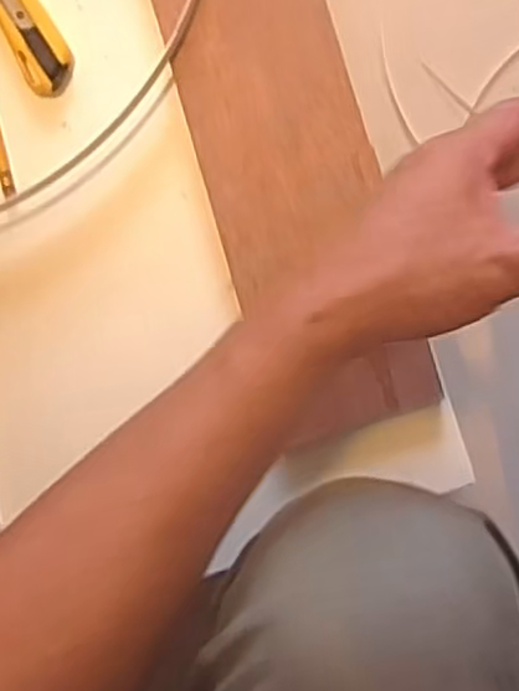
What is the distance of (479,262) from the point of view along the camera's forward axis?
319 mm

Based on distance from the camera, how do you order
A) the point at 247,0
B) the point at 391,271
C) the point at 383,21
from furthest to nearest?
the point at 383,21 > the point at 247,0 > the point at 391,271

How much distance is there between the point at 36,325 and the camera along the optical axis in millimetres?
573

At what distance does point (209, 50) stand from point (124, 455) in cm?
31.4

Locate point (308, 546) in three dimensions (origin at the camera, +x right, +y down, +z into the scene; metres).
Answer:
(0.020, 0.077, 0.337)

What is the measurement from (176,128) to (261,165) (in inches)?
2.53

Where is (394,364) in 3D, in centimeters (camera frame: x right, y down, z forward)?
(8.8, 1.1, 54.2)

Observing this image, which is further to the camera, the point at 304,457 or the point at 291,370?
the point at 304,457

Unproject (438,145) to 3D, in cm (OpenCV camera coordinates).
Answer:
(7.7, -8.6, 35.1)

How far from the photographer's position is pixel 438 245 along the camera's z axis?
324 millimetres

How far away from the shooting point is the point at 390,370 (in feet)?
1.780

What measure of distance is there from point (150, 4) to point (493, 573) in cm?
41.7

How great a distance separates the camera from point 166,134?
0.561 m

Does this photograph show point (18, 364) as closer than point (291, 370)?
No

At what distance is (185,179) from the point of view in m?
0.564

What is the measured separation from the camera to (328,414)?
0.550 meters

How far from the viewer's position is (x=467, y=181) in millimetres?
336

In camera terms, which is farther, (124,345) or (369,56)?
(369,56)

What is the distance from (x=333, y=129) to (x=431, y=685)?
0.350 meters

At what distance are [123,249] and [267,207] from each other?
104 millimetres

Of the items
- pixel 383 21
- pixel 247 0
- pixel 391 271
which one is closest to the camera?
pixel 391 271

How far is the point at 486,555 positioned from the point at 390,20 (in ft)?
1.600

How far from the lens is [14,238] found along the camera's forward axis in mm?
568
